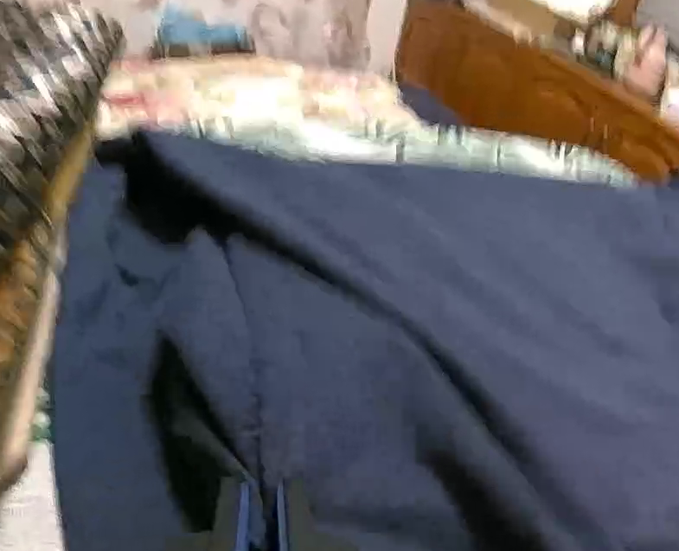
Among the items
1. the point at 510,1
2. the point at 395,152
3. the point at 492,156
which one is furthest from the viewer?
the point at 510,1

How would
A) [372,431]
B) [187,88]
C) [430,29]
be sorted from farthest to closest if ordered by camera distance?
[430,29] > [187,88] > [372,431]

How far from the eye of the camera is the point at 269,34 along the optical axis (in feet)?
6.505

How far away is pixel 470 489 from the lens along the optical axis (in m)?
0.136

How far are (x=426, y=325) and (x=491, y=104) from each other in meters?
1.855

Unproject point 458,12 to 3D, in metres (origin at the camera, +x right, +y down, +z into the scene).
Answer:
(0.496, -1.052, 1.916)

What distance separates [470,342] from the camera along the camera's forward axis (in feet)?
0.588

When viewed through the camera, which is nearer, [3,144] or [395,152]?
[3,144]

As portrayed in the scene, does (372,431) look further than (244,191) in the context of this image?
No

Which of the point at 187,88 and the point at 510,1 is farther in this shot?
the point at 510,1

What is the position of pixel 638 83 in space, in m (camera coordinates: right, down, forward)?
(1.023, -0.686, 1.537)

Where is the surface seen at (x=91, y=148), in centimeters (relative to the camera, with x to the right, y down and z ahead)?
(-10.8, -6.1, 21.8)

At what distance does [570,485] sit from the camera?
0.141m

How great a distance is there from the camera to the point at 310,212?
21.8cm

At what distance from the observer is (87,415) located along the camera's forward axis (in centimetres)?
12.9

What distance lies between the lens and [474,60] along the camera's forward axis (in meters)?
1.883

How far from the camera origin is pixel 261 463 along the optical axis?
12.2 cm

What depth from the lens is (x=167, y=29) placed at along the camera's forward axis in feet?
5.818

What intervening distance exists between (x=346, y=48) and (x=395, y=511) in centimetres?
226.0

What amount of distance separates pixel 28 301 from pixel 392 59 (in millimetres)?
2410

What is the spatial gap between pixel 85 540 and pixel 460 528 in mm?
99

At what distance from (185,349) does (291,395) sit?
0.032m

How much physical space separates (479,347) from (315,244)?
2.71 inches
